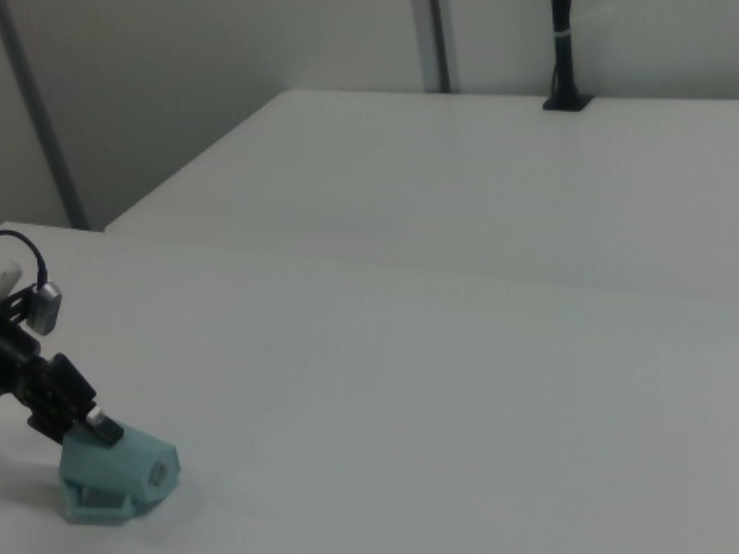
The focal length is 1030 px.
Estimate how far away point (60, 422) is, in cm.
110.0
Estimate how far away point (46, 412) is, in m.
1.094
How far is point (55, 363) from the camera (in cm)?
104.7
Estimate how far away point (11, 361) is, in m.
1.058
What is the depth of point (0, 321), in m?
1.079
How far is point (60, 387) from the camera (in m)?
1.046
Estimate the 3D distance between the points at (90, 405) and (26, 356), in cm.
8.2
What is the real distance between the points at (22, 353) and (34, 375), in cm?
2.8
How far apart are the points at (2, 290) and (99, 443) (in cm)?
19.0
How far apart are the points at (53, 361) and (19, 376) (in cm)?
5.7
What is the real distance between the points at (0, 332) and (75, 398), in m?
0.107
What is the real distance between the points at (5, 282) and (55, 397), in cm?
13.1
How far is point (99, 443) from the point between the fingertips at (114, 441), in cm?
1.9
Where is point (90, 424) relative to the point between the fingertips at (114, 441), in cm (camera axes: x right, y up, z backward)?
-1.9, 2.0, 2.0
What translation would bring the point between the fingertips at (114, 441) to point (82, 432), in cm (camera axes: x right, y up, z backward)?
-3.5, 0.9, -0.3
